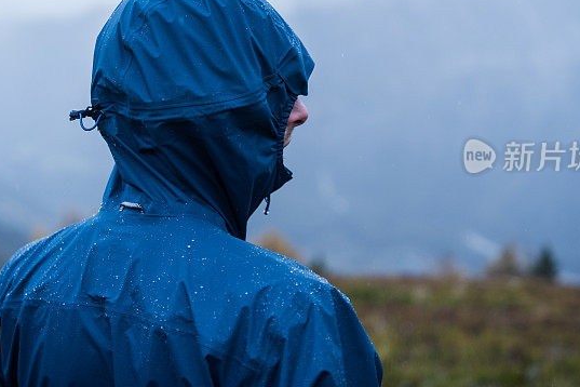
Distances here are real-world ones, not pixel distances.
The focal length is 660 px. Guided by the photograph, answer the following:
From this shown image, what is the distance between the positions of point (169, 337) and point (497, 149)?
17.6ft

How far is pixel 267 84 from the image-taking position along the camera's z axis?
155 cm

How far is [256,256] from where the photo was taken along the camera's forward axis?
56.4 inches

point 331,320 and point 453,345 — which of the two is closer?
point 331,320

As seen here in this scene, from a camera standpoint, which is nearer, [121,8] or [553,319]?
[121,8]

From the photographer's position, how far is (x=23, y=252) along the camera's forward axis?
1.71 metres

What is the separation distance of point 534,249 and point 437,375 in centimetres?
2992

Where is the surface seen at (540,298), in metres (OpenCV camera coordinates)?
(4.28, 1.79, 11.48)

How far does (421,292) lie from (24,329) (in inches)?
424

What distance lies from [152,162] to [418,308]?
9.38 m

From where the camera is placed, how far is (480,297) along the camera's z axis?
1137cm

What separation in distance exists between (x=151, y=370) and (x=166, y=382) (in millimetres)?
40

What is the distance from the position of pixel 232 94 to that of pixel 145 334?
1.82 ft

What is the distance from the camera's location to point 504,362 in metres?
7.56

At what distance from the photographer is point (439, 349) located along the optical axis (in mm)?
8249

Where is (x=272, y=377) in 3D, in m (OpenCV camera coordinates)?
(-0.03, 0.36, 1.32)

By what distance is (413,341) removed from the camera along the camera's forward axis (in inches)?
341

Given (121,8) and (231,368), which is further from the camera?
(121,8)

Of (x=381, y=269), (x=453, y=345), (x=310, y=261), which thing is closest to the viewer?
(x=453, y=345)

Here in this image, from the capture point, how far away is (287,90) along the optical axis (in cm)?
162

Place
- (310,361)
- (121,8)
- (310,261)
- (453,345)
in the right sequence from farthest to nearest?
(310,261)
(453,345)
(121,8)
(310,361)

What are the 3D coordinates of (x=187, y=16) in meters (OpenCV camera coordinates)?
(-0.24, -0.42, 1.52)

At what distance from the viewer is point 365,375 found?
1.42 m
